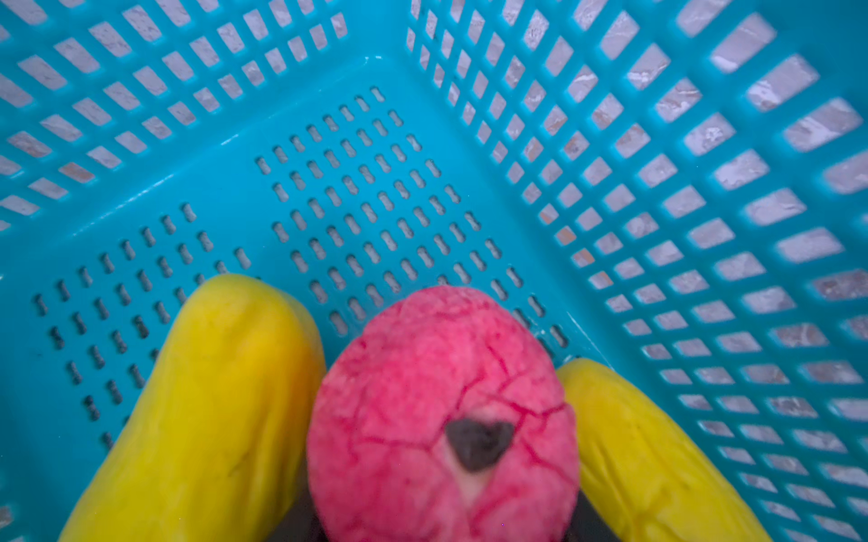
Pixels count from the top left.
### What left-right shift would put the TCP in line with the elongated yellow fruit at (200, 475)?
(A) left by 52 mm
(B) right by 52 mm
A

